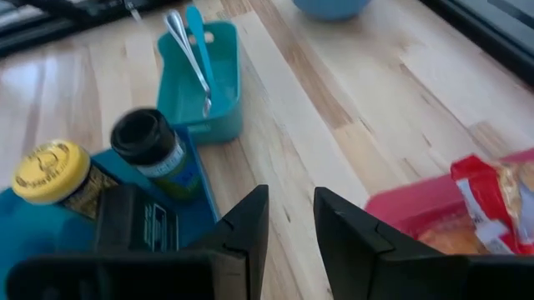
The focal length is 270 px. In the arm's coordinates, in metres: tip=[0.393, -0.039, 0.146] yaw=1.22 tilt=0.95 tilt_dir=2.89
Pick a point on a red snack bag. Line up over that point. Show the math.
Red snack bag: at (496, 184)
Going straight down, the gripper lands at: (303, 268)
Error right in the image ~ 0.120 m
Error up in the image ~ 0.029 m
Image right, in the arm's axes = (cos(yaw), sin(yaw)) = (cos(1.22), sin(1.22)) = (0.344, 0.939)
Image up, in the arm's axes = (-sin(yaw), cos(yaw)) = (-0.939, 0.344)
Move = error right * image right + error up * image up = 0.120 * (0.344, 0.939) + 0.029 * (-0.939, 0.344) = (0.014, 0.123) m
New position = tip + move = (0.393, -0.039) + (0.014, 0.123) = (0.407, 0.084) m
Distance to move = sqrt(0.014**2 + 0.123**2) = 0.124 m
Lined up before moving (within 0.02 m)? 0.124 >= 0.02, so no
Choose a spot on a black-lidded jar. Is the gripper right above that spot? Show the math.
Black-lidded jar: at (147, 144)
Going straight down, the gripper lands at: (303, 268)
Error right in the image ~ -0.107 m
Error up in the image ~ 0.068 m
Image right, in the arm's axes = (cos(yaw), sin(yaw)) = (cos(1.22), sin(1.22)) = (0.344, 0.939)
Image up, in the arm's axes = (-sin(yaw), cos(yaw)) = (-0.939, 0.344)
Move = error right * image right + error up * image up = -0.107 * (0.344, 0.939) + 0.068 * (-0.939, 0.344) = (-0.101, -0.077) m
New position = tip + move = (0.393, -0.039) + (-0.101, -0.077) = (0.292, -0.116) m
Distance to move = sqrt((-0.101)**2 + (-0.077)**2) = 0.127 m
Lined up (within 0.02 m)? 0.127 >= 0.02, so no
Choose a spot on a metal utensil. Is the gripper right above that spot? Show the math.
Metal utensil: at (173, 19)
Going straight down, the gripper lands at: (303, 268)
Error right in the image ~ -0.146 m
Error up in the image ~ 0.287 m
Image right, in the arm's axes = (cos(yaw), sin(yaw)) = (cos(1.22), sin(1.22)) = (0.344, 0.939)
Image up, in the arm's axes = (-sin(yaw), cos(yaw)) = (-0.939, 0.344)
Move = error right * image right + error up * image up = -0.146 * (0.344, 0.939) + 0.287 * (-0.939, 0.344) = (-0.320, -0.038) m
New position = tip + move = (0.393, -0.039) + (-0.320, -0.038) = (0.073, -0.077) m
Distance to move = sqrt((-0.320)**2 + (-0.038)**2) = 0.322 m
Lined up (within 0.02 m)? 0.322 >= 0.02, so no
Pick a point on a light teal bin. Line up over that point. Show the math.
Light teal bin: at (215, 128)
Going straight down, the gripper lands at: (303, 268)
Error right in the image ~ -0.083 m
Error up in the image ~ 0.133 m
Image right, in the arm's axes = (cos(yaw), sin(yaw)) = (cos(1.22), sin(1.22)) = (0.344, 0.939)
Image up, in the arm's axes = (-sin(yaw), cos(yaw)) = (-0.939, 0.344)
Move = error right * image right + error up * image up = -0.083 * (0.344, 0.939) + 0.133 * (-0.939, 0.344) = (-0.153, -0.032) m
New position = tip + move = (0.393, -0.039) + (-0.153, -0.032) = (0.240, -0.071) m
Distance to move = sqrt((-0.153)**2 + (-0.032)**2) = 0.156 m
Lined up before moving (within 0.02 m)? 0.156 >= 0.02, so no
